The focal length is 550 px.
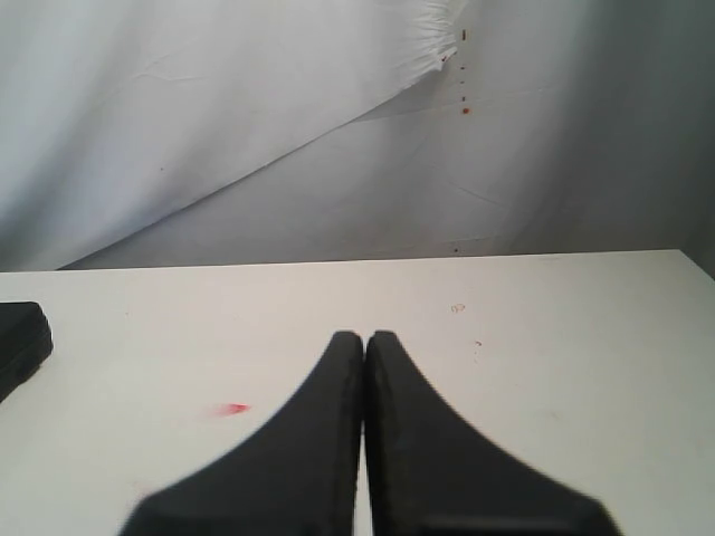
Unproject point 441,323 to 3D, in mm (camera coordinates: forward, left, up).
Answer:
(557, -87, -78)

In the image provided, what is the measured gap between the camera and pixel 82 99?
0.856m

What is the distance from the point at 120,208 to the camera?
0.941m

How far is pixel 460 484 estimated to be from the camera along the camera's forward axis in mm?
61

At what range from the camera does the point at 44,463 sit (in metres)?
0.419

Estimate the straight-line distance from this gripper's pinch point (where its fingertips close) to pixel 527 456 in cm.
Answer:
32.4

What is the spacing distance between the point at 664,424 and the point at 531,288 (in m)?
0.217

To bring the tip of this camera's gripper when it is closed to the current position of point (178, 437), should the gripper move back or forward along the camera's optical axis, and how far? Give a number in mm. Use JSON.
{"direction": "forward", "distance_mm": 318}

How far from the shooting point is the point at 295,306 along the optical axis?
0.611 meters

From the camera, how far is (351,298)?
2.024 ft

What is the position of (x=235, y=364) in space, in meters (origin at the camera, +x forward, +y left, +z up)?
(0.520, 0.114, -0.112)

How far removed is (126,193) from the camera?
929mm

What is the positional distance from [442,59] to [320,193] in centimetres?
28.9

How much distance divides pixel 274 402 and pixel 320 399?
0.404m

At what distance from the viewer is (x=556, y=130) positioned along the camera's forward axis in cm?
87.0

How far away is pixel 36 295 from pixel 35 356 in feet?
0.693

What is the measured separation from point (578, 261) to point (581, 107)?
1.013ft

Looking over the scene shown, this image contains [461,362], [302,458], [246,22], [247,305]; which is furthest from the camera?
[246,22]

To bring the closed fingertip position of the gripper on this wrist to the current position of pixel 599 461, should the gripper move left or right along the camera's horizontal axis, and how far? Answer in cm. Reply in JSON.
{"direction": "right", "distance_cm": 16.9}

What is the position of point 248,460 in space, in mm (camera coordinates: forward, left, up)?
(66, 13, -26)

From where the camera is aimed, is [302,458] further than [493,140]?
No

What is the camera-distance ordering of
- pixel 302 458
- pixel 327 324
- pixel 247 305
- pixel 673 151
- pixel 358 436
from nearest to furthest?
pixel 302 458, pixel 358 436, pixel 327 324, pixel 247 305, pixel 673 151

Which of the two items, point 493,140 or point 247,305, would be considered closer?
point 247,305

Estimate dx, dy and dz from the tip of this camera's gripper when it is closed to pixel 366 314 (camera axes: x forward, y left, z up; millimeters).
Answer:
(462, -10, -39)

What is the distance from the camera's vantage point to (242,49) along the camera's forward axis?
82.4 centimetres

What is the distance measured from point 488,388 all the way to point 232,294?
1.049ft

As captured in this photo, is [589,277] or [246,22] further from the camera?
[246,22]
